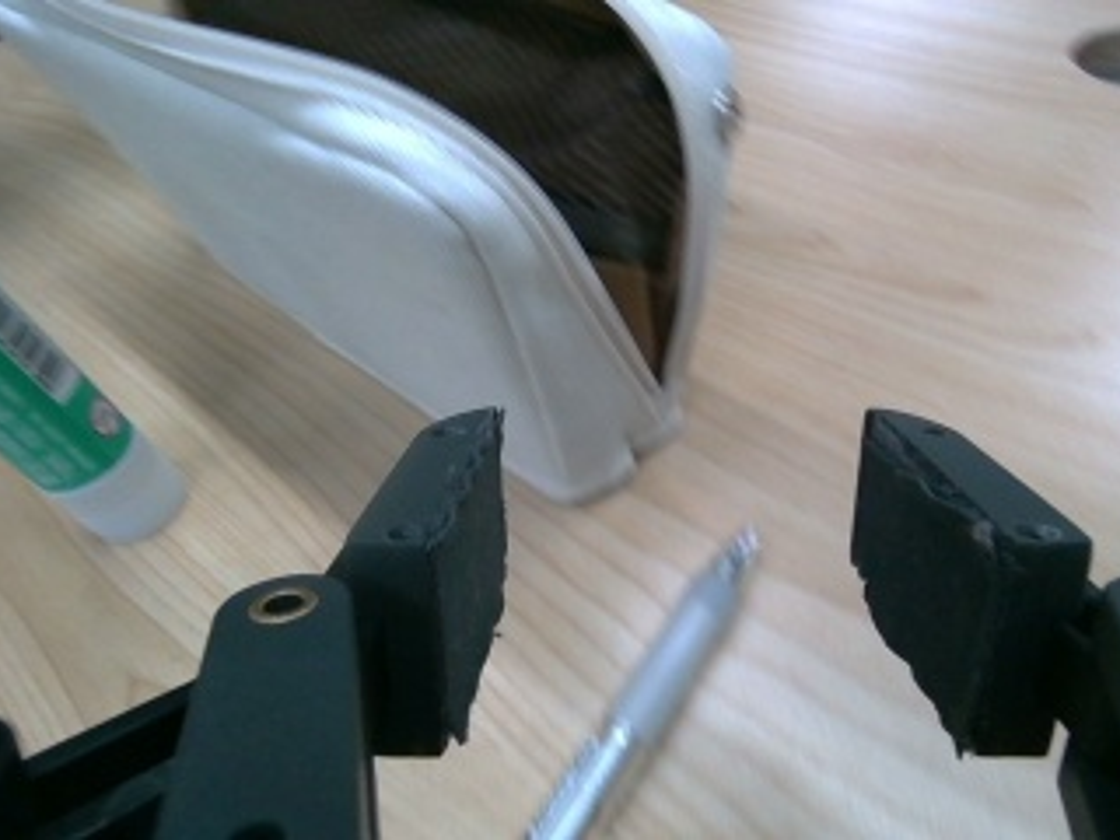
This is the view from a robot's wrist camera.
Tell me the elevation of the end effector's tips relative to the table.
The drop is 2.7 in.
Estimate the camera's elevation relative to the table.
It's 6.4 in up.
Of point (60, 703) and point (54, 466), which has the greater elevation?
It's point (54, 466).
